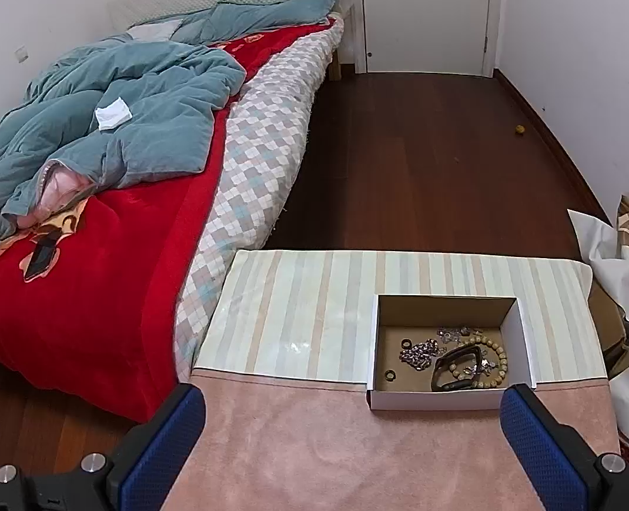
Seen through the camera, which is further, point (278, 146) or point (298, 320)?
point (278, 146)

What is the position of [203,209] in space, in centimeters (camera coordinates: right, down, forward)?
(-19.6, -8.2, 61.4)

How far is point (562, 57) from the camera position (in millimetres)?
1144

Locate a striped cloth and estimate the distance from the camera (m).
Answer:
(301,305), 0.505 m

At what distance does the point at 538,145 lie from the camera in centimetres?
147.1

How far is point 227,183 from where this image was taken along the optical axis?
680 mm

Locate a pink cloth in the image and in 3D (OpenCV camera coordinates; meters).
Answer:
(348, 499), at (0.031, 0.264, 0.326)

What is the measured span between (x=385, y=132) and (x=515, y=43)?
1.064 m

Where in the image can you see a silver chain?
(421, 352)

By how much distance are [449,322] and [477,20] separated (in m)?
2.234

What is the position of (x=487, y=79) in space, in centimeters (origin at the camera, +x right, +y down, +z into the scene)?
(113.5, -123.1, 204.4)

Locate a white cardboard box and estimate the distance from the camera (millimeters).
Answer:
[524, 346], 345 millimeters

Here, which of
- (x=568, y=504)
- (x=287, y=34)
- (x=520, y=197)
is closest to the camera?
(x=568, y=504)

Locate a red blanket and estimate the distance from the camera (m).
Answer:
(72, 305), 0.503 m

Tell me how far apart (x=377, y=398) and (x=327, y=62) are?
1358 millimetres

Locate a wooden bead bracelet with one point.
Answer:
(495,352)

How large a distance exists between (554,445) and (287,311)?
448mm

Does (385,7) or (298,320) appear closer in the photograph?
(298,320)

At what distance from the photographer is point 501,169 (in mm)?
1365

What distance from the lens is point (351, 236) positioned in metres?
1.205

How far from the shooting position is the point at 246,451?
377 mm

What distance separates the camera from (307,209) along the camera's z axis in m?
1.320

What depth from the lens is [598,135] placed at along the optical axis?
3.290ft
